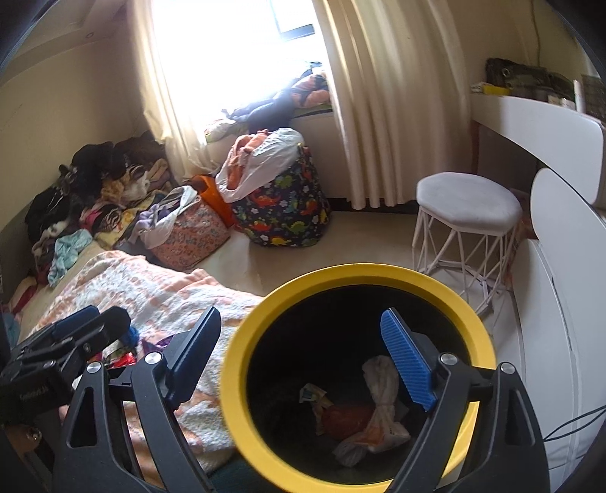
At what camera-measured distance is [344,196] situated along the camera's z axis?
1369 millimetres

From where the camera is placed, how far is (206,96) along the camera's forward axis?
1500 millimetres

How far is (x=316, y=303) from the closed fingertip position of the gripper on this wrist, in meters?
0.162

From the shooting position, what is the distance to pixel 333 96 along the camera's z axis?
36.02 inches

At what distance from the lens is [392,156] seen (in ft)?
3.351

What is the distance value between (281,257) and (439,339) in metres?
1.067

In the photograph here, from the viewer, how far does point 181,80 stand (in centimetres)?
117.1

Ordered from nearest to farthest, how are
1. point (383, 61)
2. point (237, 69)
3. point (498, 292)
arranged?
point (498, 292)
point (383, 61)
point (237, 69)

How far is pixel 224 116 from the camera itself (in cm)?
165.2

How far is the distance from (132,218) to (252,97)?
1215mm

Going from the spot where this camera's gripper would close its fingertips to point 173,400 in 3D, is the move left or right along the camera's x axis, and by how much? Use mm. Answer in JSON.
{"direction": "left", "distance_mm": 45}

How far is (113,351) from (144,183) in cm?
155.7

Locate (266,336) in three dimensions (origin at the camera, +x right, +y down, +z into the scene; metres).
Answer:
(-0.039, 0.097, 0.247)

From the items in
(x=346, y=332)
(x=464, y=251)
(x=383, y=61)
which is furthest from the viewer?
(x=464, y=251)

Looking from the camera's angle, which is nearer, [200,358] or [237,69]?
[200,358]

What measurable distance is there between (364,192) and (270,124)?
674 mm

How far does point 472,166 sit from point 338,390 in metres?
1.175

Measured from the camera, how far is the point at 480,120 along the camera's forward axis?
67.5cm

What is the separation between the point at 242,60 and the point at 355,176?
4.176 ft

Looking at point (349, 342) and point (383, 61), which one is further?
point (383, 61)

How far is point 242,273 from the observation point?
122.5 centimetres

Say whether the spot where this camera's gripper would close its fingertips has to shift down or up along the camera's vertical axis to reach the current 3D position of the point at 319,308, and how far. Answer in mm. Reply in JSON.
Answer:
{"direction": "down", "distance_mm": 37}

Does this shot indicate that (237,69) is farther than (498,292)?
Yes

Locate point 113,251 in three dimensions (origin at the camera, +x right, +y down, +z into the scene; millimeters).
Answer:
(-693, 7, 649)

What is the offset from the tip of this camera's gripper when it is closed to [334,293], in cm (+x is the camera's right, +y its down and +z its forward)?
(4.1, 1.8, 16.0)

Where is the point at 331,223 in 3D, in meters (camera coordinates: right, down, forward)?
(0.181, -0.157, 1.388)

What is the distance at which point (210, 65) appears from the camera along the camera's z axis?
1316 mm
